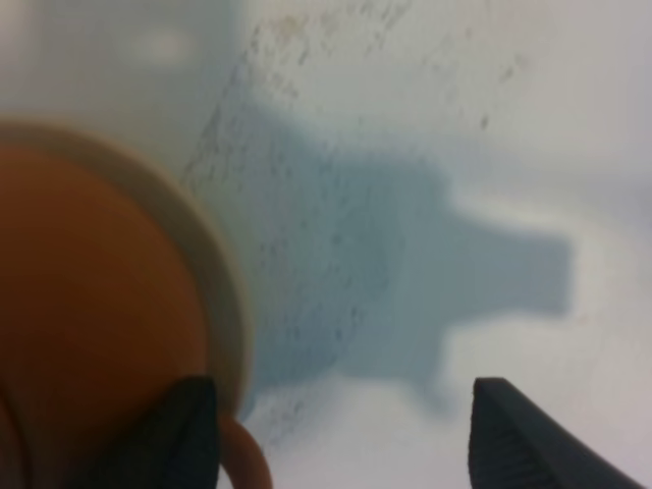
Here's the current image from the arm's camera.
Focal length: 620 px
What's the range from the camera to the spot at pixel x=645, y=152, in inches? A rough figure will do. Looks like 6 in.
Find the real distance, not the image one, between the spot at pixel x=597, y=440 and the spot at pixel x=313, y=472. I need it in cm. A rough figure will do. About 7 cm, straight-line.
